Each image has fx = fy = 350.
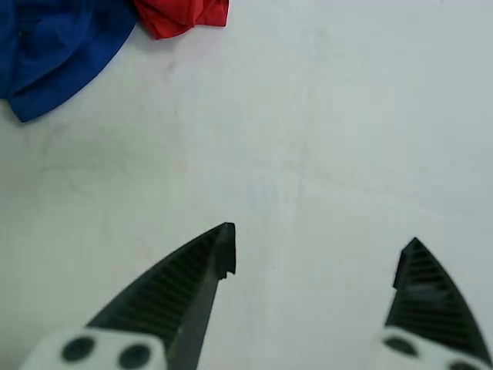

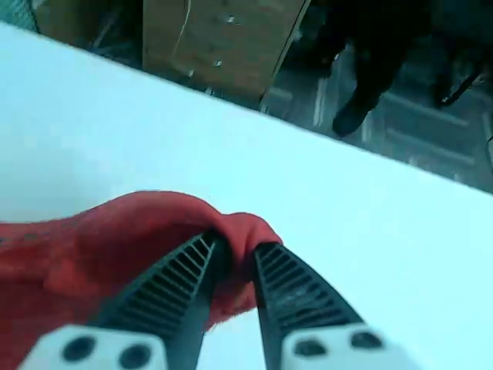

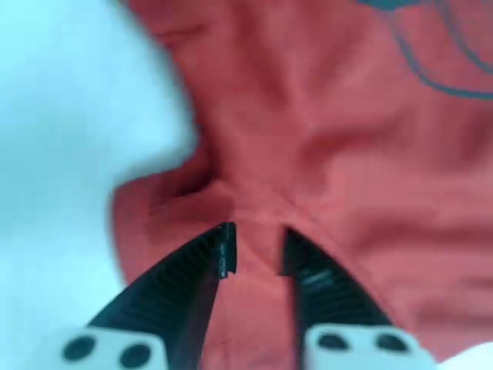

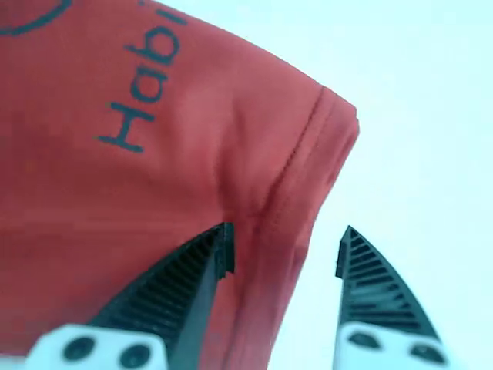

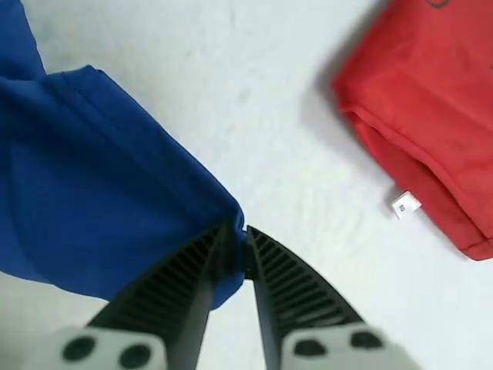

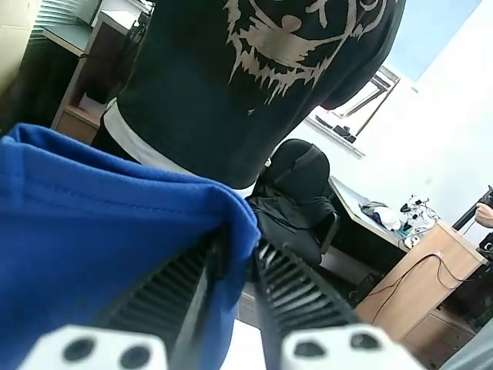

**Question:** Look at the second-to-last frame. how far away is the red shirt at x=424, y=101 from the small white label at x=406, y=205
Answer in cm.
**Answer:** 6.6

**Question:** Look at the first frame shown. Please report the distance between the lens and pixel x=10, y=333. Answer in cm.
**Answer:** 24.6

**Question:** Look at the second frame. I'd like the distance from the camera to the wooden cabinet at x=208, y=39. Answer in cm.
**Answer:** 130.0

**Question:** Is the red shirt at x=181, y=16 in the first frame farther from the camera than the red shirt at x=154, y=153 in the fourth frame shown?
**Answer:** yep

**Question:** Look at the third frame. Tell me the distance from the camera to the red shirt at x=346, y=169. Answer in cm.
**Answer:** 14.4

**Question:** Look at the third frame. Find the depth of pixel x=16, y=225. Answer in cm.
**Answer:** 14.7

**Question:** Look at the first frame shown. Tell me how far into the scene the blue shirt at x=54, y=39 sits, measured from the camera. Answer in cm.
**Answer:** 26.8

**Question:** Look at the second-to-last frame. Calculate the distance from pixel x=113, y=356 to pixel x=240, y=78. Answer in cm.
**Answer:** 16.8

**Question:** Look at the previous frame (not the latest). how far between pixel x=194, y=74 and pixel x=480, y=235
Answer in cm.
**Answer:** 20.6

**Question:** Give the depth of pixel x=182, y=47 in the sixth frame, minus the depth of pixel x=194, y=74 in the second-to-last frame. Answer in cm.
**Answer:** 45.0

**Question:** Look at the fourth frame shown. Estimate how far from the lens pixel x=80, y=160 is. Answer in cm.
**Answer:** 13.3

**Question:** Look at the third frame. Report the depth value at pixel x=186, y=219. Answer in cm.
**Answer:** 14.1

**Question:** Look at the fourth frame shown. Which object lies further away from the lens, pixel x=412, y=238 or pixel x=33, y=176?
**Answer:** pixel x=412, y=238

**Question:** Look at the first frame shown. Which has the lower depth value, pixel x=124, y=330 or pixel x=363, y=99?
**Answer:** pixel x=124, y=330

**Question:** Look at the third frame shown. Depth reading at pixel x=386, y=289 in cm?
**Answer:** 15.9

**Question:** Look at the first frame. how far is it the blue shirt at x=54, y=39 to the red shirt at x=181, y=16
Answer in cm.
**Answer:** 9.8

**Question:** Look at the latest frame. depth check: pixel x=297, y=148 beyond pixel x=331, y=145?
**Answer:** nope

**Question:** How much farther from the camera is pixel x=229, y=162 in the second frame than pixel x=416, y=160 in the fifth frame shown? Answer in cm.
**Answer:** 23.2

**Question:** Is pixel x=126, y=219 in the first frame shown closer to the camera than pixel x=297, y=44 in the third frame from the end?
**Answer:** nope

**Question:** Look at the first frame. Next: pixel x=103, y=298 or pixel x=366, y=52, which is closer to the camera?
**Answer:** pixel x=103, y=298

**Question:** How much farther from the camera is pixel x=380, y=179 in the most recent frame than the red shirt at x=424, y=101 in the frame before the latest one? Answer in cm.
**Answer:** 222.6

